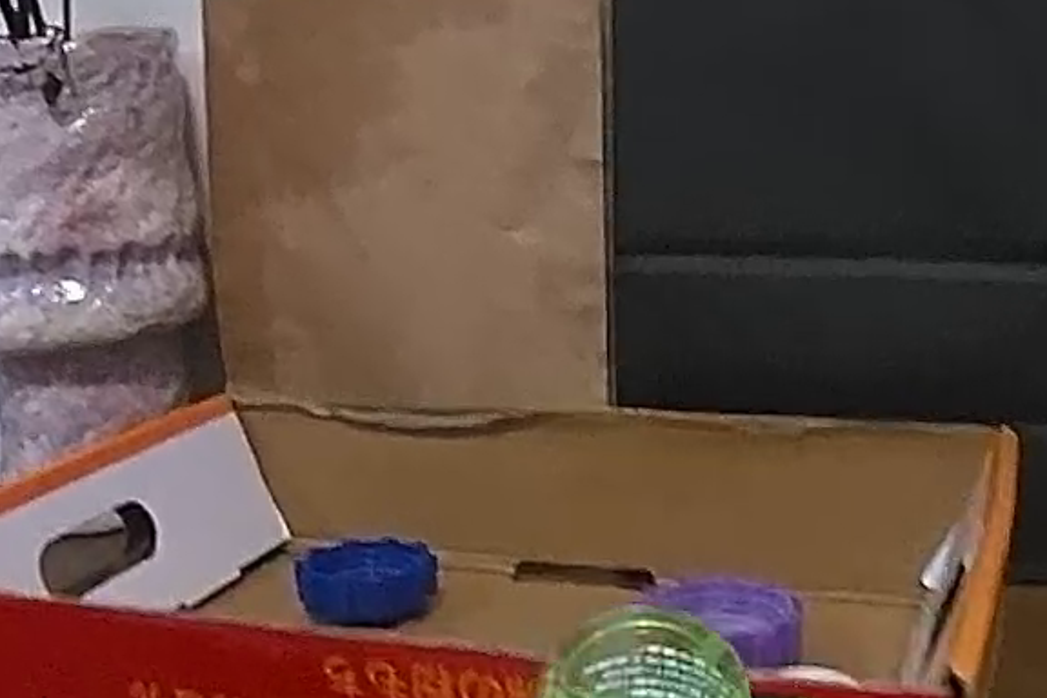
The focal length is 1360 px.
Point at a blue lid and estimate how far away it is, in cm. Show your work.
Pixel: (355, 584)
Endpoints: (297, 582), (437, 582)
Size in pixels = 437 - 297 = 140 px
Physical size ≈ 5.3 cm
Depth = focal length · physical size / size in pixels = 1360 · 5.3 / 140 = 51.5 cm
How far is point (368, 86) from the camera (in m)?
0.59
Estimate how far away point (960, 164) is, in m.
0.49
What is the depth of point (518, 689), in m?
0.30
